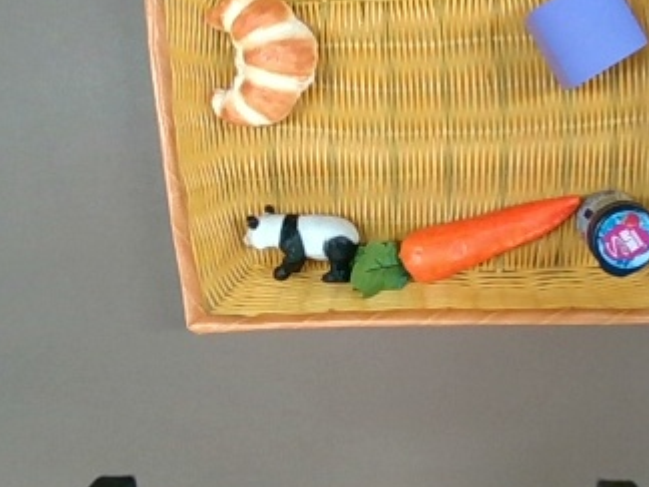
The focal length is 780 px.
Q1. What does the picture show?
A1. A woven tray on a grey surface holds a toy panda, a carrot, a croissant, a purple-blue block and a small round container.

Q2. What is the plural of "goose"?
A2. Geese.

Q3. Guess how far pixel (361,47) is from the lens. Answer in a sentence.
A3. It's 0.604 m away.

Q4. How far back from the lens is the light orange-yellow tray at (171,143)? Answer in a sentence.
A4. I'd say 0.587 m.

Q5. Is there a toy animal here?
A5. Yes, there is.

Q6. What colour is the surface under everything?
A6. The surface is grey.

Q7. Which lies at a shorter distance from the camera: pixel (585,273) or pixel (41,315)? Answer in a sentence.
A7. The nearer one is pixel (585,273).

